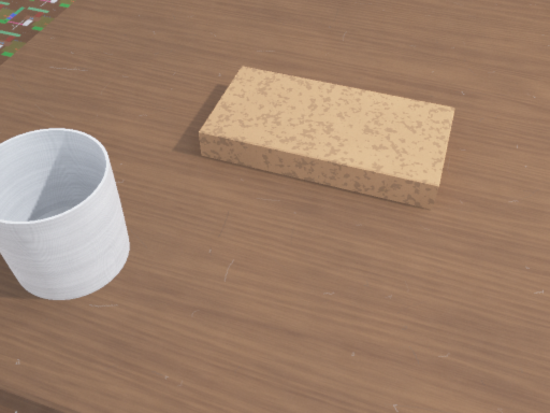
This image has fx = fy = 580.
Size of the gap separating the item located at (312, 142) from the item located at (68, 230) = 7 centimeters
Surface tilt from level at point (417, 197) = 90°
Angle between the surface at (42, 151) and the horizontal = 90°
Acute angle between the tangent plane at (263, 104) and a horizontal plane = 0°
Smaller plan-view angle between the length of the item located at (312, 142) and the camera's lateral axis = 19°
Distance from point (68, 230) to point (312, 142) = 16 centimeters
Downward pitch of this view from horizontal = 47°
